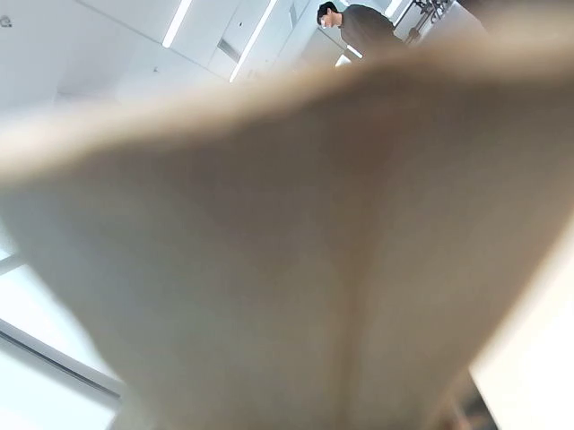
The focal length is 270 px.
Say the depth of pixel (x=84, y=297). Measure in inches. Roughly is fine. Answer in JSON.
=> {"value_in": 5}
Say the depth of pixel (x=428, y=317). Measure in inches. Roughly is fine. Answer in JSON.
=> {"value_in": 4}
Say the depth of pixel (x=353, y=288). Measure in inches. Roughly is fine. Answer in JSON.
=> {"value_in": 4}
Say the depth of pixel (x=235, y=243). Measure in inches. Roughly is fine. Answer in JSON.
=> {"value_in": 4}
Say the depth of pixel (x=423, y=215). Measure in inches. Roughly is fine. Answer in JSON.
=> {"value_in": 4}
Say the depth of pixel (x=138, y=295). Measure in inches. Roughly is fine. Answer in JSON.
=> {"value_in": 4}
